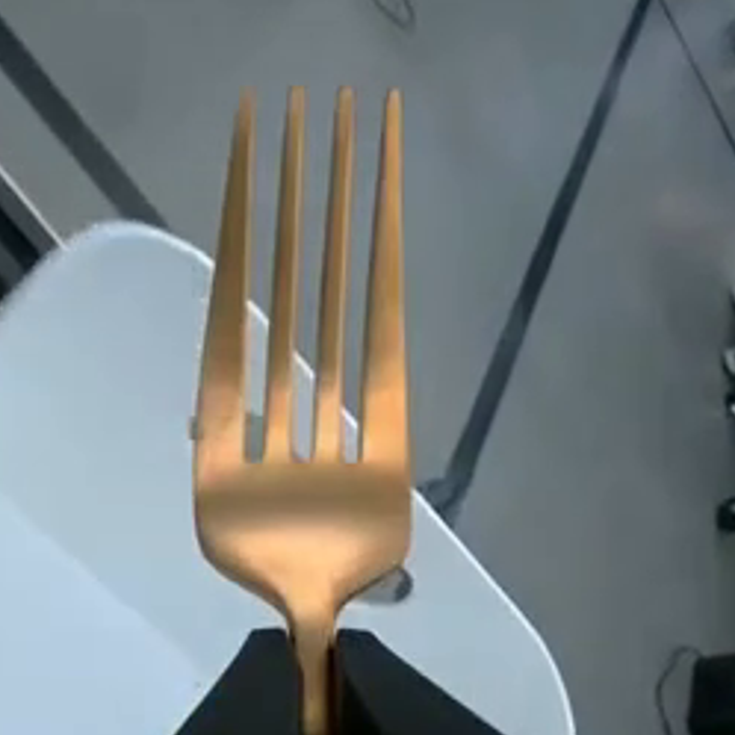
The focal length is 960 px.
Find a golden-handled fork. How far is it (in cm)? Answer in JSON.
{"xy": [302, 518], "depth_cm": 11.2}
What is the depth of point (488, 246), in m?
2.292
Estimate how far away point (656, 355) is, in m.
2.885
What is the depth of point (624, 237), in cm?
294.5
